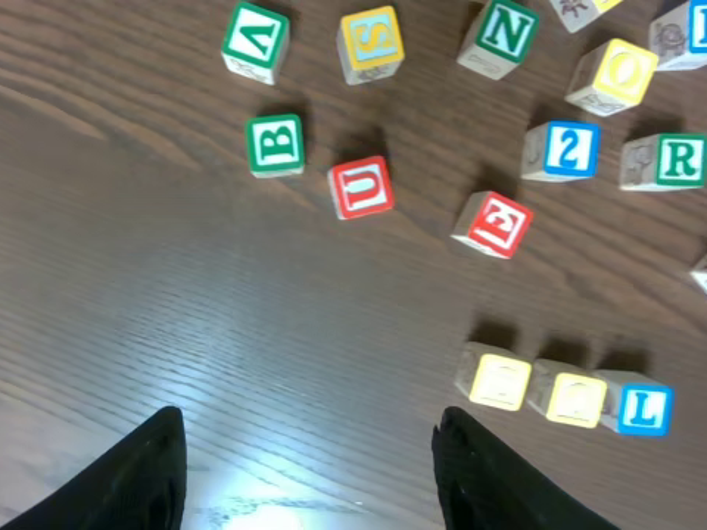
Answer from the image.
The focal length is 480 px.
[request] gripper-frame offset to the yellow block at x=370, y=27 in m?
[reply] It needs 0.035 metres right, 0.075 metres up and 0.221 metres forward.
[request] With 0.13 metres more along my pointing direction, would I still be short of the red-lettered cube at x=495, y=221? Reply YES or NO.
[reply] YES
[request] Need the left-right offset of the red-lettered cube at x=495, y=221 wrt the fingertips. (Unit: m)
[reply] 0.107 metres right.
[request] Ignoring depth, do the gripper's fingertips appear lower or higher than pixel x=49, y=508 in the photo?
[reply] The gripper's fingertips are higher in the photo.
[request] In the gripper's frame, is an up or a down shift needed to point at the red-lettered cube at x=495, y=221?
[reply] In the gripper's frame, pointing straight at the red-lettered cube at x=495, y=221 requires the gripper to move down.
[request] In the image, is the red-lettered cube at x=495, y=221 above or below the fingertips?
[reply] In the image, the red-lettered cube at x=495, y=221 is above the fingertips.
